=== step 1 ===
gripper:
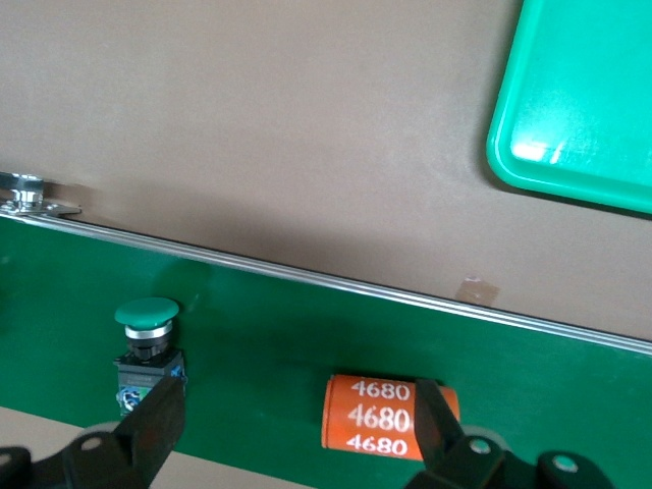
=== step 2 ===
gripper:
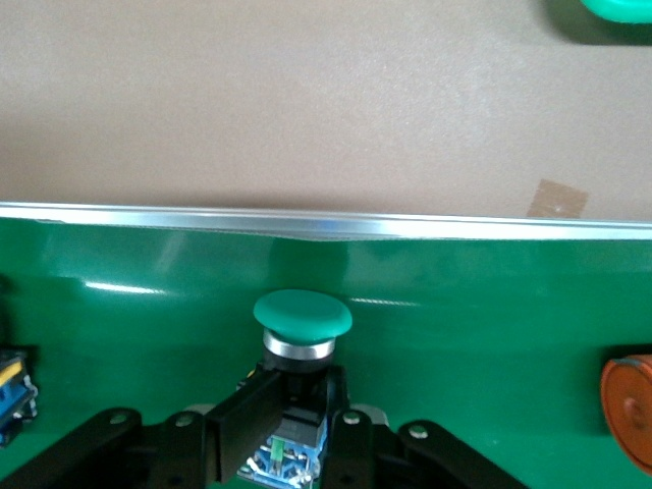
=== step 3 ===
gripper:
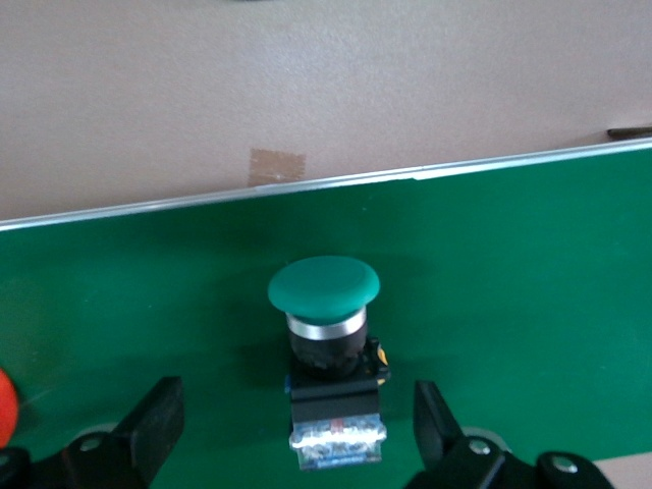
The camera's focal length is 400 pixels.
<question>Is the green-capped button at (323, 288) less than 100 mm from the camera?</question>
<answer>No</answer>
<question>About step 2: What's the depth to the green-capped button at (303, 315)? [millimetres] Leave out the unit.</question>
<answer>169</answer>
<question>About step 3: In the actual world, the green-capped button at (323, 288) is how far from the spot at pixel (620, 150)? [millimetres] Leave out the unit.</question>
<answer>127</answer>
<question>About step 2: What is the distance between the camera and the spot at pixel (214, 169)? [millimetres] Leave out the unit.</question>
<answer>223</answer>
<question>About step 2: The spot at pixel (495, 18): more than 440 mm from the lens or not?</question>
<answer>No</answer>
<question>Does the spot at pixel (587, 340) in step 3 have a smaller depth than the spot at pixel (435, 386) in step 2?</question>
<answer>Yes</answer>
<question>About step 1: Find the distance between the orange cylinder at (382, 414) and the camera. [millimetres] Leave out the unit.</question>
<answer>238</answer>
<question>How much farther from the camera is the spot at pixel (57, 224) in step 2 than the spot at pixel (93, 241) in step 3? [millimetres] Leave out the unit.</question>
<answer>39</answer>
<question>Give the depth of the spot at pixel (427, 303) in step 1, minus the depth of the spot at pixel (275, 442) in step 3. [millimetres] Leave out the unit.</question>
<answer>84</answer>
